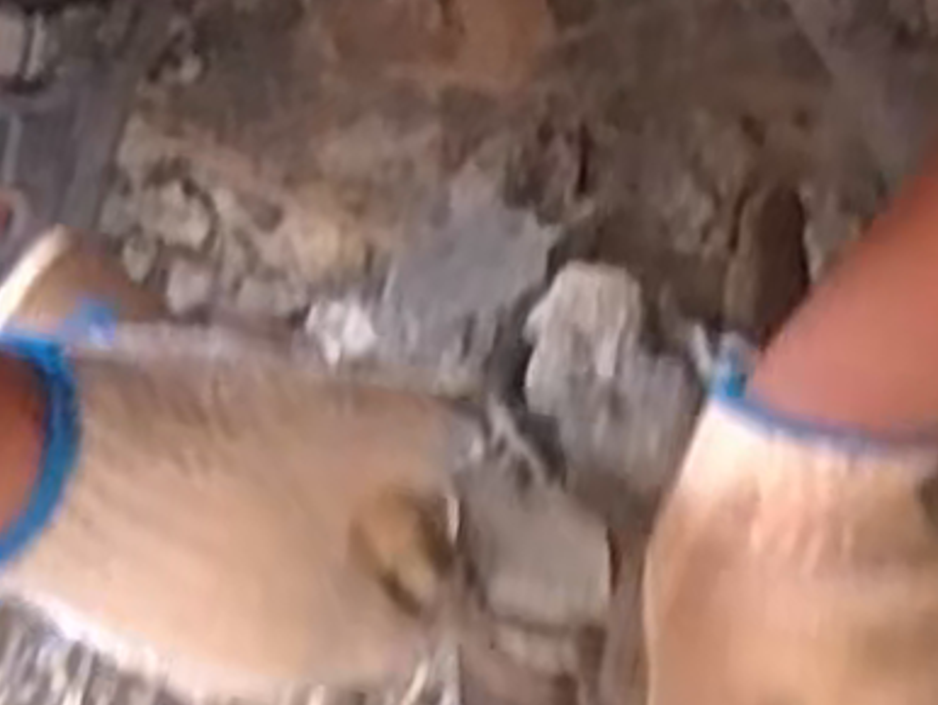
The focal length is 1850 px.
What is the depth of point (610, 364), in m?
0.530
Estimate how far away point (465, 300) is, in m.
0.551
